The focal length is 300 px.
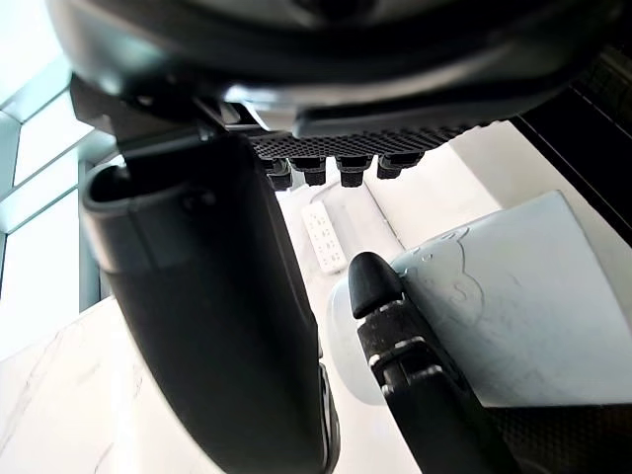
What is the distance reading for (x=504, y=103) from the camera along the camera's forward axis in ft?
0.177

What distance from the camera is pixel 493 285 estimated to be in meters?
0.097

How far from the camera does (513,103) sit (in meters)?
0.054

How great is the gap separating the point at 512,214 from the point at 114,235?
0.367 feet

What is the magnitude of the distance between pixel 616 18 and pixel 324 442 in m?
0.106

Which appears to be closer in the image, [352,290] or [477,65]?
[477,65]

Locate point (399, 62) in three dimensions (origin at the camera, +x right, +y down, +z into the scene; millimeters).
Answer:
(11, -26, 44)

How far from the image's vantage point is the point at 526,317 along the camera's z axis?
9.3cm

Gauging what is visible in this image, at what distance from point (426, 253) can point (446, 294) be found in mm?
17

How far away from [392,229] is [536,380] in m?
0.607

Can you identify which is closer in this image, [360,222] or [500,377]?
[500,377]

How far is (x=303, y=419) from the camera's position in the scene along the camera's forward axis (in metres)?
0.068

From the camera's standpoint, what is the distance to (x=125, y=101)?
0.162ft

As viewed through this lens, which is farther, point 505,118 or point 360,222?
point 360,222

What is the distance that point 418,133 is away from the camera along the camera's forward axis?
0.225 feet

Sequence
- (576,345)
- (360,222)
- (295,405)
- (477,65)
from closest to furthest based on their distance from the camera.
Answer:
(477,65)
(295,405)
(576,345)
(360,222)

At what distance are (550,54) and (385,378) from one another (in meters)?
0.082

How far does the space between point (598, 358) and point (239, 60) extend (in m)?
0.121

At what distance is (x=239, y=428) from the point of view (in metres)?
0.065

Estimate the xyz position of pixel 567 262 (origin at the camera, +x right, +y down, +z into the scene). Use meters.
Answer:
(0.073, 0.006, 0.089)

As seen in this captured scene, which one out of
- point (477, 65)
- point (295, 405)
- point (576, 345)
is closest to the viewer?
point (477, 65)

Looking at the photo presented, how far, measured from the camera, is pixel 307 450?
0.237ft

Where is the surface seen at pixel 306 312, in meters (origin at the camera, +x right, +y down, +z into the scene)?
(-0.004, 0.017, 0.071)
